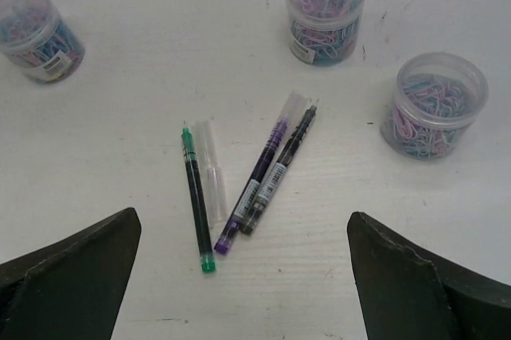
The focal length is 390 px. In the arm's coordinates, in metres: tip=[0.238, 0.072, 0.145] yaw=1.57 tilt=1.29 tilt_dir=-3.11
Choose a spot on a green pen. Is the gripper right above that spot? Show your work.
Green pen: pixel (200, 214)
Going straight down, the gripper lands at: (269, 276)
Offset right in the image ≈ -0.050 m
Offset up in the image ≈ 0.044 m
Image right, in the arm's axes = (cos(yaw), sin(yaw)) = (cos(1.57), sin(1.57)) = (0.001, 1.000)
Image up, in the arm's axes = (-sin(yaw), cos(yaw)) = (-1.000, 0.001)
Move = offset right * image right + offset up * image up = -0.050 * (0.001, 1.000) + 0.044 * (-1.000, 0.001) = (-0.044, -0.050) m
New position = tip + move = (0.238, 0.072) + (-0.044, -0.050) = (0.194, 0.022) m
Length of the move = sqrt((-0.044)^2 + (-0.050)^2) = 0.067 m
Lined up (within 0.02 m)? 0.067 >= 0.02, so no
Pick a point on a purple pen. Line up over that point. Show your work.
Purple pen: pixel (292, 109)
Going straight down, the gripper lands at: (269, 276)
Offset right in the image ≈ 0.019 m
Offset up in the image ≈ 0.128 m
Image right, in the arm's axes = (cos(yaw), sin(yaw)) = (cos(1.57), sin(1.57)) = (0.001, 1.000)
Image up, in the arm's axes = (-sin(yaw), cos(yaw)) = (-1.000, 0.001)
Move = offset right * image right + offset up * image up = 0.019 * (0.001, 1.000) + 0.128 * (-1.000, 0.001) = (-0.128, 0.019) m
New position = tip + move = (0.238, 0.072) + (-0.128, 0.019) = (0.110, 0.091) m
Length of the move = sqrt((-0.128)^2 + 0.019^2) = 0.129 m
Lined up to begin with (within 0.02 m)? 0.129 >= 0.02, so no
